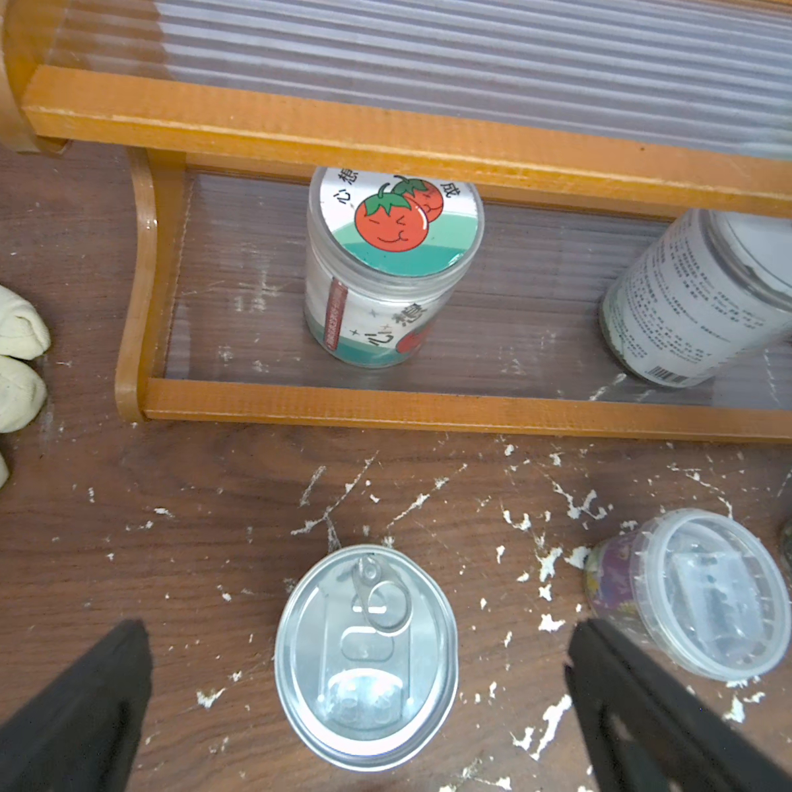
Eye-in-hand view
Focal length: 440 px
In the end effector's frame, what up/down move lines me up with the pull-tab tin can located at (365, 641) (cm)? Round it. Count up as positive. -8
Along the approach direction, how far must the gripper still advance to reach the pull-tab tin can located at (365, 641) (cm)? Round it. 6
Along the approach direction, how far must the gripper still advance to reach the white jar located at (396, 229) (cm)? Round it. 15
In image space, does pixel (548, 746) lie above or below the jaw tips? Below
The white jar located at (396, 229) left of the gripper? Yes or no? No
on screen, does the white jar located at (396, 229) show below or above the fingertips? Above
